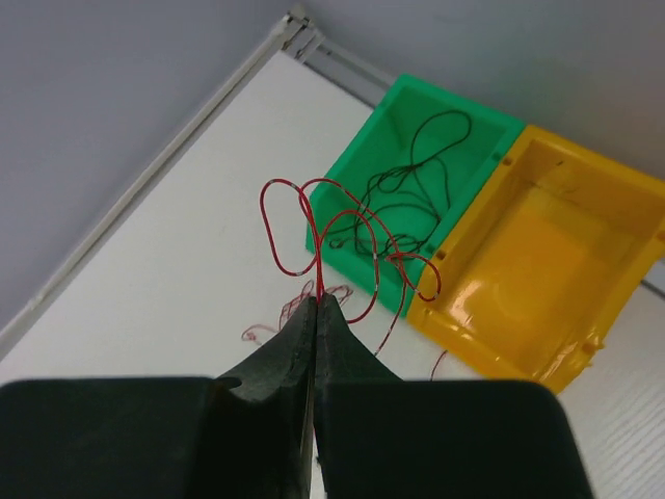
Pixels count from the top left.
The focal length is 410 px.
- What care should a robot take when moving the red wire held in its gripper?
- Move slowly and avoid snagging the loops
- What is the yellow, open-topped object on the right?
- It is an empty yellow plastic bin.
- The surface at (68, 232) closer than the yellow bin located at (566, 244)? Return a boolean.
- false
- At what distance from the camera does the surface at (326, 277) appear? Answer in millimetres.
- ~421 mm
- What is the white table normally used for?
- Holding things or working on
